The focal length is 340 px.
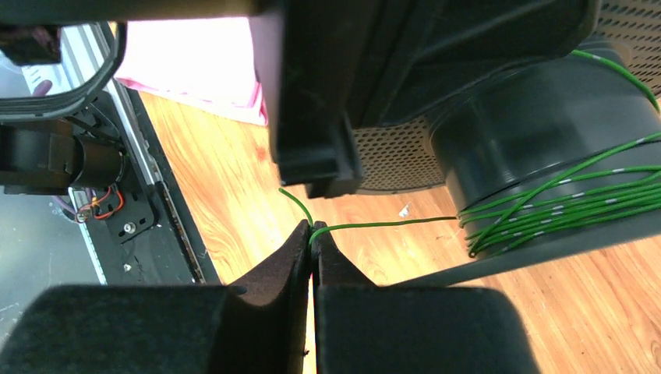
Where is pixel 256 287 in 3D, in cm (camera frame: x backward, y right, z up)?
(-7.6, -1.6, -2.3)

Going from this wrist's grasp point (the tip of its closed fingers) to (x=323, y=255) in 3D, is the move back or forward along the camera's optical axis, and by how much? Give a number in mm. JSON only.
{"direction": "back", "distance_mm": 48}

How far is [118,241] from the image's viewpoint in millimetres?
423

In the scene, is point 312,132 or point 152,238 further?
point 152,238

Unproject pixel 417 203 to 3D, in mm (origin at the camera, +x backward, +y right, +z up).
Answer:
(-344, 92, -19)

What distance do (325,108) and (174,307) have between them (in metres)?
0.033

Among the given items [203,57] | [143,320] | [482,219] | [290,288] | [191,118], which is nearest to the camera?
[143,320]

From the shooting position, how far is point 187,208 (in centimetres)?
41.6

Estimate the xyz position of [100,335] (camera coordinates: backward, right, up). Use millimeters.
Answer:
(-31, -21, -14)

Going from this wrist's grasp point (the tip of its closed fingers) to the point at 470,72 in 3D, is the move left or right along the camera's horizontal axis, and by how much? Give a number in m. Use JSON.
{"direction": "right", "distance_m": 0.045}

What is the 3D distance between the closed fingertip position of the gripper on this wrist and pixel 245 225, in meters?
0.258

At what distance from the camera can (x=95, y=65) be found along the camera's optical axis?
18.01 inches

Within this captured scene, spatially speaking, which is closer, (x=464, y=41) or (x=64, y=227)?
(x=464, y=41)

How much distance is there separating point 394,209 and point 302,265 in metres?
0.267

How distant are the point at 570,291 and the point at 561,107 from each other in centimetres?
27.1

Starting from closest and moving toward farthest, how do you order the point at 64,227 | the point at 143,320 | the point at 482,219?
the point at 143,320
the point at 482,219
the point at 64,227

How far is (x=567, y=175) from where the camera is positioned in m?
0.109

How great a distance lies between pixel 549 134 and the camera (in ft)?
0.374

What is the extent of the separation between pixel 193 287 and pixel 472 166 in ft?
0.396

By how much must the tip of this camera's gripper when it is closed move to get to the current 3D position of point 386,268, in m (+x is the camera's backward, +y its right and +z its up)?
(-0.199, 0.067, -0.067)

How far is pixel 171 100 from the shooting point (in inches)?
16.72

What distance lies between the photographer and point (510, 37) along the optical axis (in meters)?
0.084

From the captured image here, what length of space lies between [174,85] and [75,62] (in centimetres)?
18.7

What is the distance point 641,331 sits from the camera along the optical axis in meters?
0.292

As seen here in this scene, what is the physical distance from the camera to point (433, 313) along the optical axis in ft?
0.105

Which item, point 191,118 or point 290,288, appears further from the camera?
point 191,118

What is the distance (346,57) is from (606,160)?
0.357 feet
